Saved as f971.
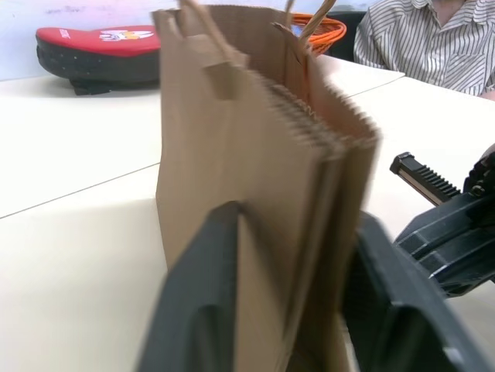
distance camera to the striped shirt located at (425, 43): 85 cm
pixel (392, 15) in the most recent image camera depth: 86 cm
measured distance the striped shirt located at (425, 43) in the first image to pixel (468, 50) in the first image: 11 cm
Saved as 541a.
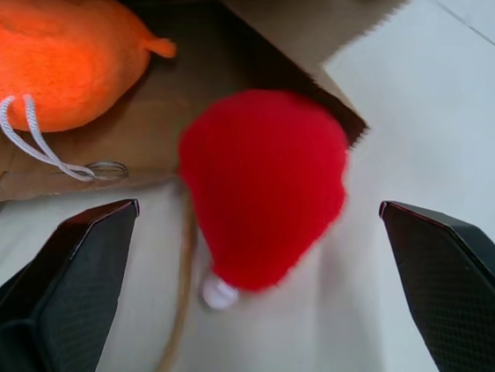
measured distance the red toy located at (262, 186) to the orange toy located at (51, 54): 9 cm
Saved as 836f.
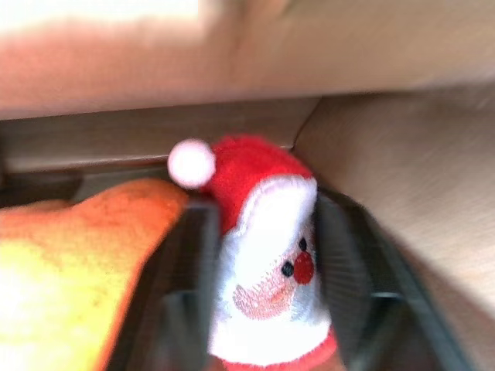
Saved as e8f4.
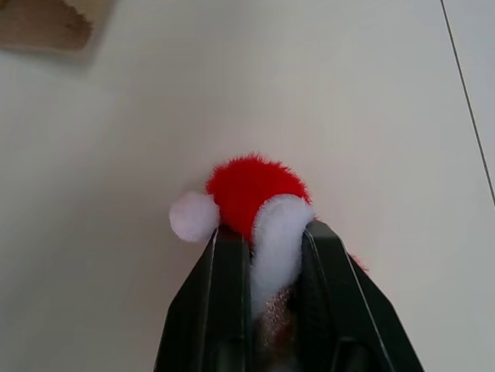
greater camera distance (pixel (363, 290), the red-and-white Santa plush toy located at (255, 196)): the red-and-white Santa plush toy located at (255, 196)
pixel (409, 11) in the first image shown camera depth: 85 cm
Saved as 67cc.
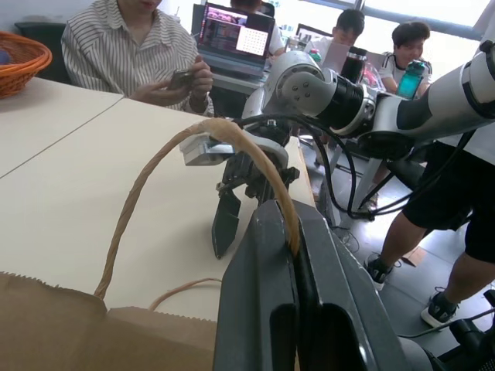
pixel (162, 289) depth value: 29 cm
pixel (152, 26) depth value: 90 cm
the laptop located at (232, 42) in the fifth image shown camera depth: 119 cm
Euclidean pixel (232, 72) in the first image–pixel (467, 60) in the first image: 102 cm
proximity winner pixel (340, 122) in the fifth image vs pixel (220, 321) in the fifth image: pixel (220, 321) in the fifth image
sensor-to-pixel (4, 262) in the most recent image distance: 28 cm
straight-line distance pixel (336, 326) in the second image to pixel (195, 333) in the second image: 5 cm
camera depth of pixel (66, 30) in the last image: 85 cm
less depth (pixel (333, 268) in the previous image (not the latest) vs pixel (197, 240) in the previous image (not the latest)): pixel (333, 268) in the previous image (not the latest)
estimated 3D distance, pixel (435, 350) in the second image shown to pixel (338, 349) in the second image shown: 5 cm
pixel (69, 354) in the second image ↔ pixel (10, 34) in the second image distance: 10 cm
